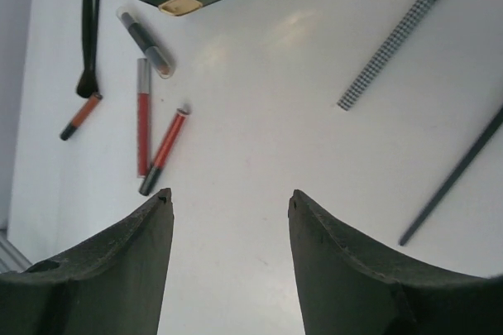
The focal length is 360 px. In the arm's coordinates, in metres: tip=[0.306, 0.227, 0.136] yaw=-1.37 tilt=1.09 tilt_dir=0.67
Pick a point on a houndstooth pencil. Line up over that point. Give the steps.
Houndstooth pencil: at (418, 13)
Going straight down, the gripper lands at: (352, 182)
Gap right in the image ≈ 0.045 m
Gap up in the image ≈ 0.107 m
Image right, in the arm's axes = (cos(yaw), sin(yaw)) = (cos(-1.37), sin(-1.37)) = (0.199, -0.980)
Image up, in the arm's axes = (-sin(yaw), cos(yaw)) = (0.980, 0.199)
Move = gap right · image right + gap up · image up = 0.045 · (0.199, -0.980) + 0.107 · (0.980, 0.199) = (0.114, -0.023) m
Target = tip + move = (0.306, 0.227) + (0.114, -0.023) = (0.420, 0.204) m
Distance to move = √(0.114² + (-0.023)²) = 0.116 m
Lined up already (within 0.02 m)? 0.116 ≥ 0.02, so no
